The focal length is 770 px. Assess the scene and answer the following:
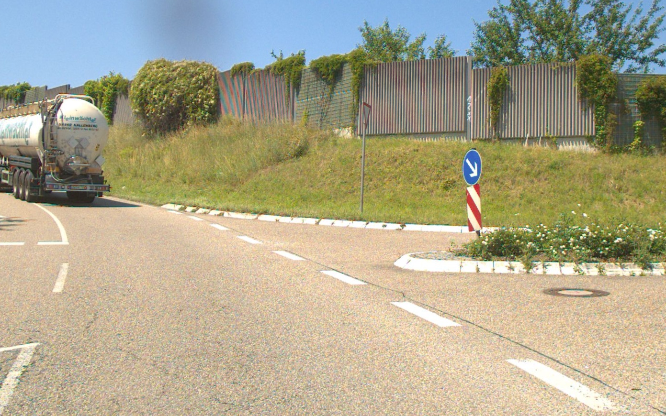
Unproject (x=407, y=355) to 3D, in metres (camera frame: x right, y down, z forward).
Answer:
(0.64, 1.20, 6.66)

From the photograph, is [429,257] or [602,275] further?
[429,257]

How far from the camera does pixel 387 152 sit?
29286 millimetres

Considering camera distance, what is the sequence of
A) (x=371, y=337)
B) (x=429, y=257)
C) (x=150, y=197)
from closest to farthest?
(x=371, y=337)
(x=429, y=257)
(x=150, y=197)

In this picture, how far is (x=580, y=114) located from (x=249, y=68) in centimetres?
1877

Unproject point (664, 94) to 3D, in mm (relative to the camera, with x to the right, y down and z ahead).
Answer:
(11929, -3908, 27790)

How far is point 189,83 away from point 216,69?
183cm

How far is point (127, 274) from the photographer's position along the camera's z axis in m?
11.5

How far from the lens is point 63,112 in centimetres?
2706

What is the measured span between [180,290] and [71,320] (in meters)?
1.99

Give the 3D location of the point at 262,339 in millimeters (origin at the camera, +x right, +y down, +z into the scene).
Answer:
(-661, 1169, 7239)

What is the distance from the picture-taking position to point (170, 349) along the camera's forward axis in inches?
271

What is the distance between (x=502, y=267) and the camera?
12.0 metres

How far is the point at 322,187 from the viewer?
27800 millimetres

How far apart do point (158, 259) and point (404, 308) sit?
5.68 meters

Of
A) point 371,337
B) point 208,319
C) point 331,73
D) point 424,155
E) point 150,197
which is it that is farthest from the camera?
point 331,73

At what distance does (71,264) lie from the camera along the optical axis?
12349 mm

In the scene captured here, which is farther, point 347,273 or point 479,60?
point 479,60

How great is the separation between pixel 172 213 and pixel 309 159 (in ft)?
29.2

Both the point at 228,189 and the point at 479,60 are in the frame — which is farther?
the point at 479,60

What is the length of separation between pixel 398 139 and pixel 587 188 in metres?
7.91

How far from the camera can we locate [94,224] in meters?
19.6

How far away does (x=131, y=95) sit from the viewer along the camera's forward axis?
156 ft
